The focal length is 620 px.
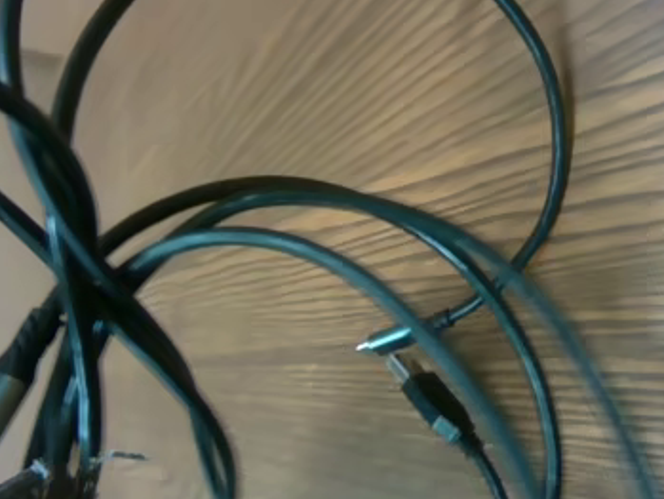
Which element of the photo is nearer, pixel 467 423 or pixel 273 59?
pixel 467 423

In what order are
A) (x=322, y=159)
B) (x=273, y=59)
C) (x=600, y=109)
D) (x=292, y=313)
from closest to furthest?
1. (x=600, y=109)
2. (x=322, y=159)
3. (x=292, y=313)
4. (x=273, y=59)

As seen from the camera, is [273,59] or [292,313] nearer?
[292,313]

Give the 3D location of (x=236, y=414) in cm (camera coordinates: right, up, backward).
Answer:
(-6.1, -10.9, -41.2)

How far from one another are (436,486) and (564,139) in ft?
0.49

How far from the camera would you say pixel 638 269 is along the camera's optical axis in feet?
0.59

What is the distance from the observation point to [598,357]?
190mm

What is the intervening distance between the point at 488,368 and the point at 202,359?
283 millimetres

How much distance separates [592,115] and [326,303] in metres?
0.17

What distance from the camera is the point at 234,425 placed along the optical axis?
0.41 meters

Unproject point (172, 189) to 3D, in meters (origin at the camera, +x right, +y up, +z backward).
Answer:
(-0.129, 0.049, -0.528)

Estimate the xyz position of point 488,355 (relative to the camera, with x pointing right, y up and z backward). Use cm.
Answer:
(6.0, -4.0, -23.0)

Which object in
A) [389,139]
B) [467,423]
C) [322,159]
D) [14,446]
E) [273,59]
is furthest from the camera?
[14,446]

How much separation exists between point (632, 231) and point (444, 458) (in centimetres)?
12.2

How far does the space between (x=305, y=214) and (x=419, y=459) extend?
5.81 inches

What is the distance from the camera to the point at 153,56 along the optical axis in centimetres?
57.9

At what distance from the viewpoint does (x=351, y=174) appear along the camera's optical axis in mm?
310

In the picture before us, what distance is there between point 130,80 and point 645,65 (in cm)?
55.2

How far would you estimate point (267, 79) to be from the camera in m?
0.39

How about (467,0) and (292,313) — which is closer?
(467,0)

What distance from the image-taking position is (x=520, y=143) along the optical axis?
21.9 centimetres

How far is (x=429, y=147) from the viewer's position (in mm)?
261

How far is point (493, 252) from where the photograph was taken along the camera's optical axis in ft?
0.74
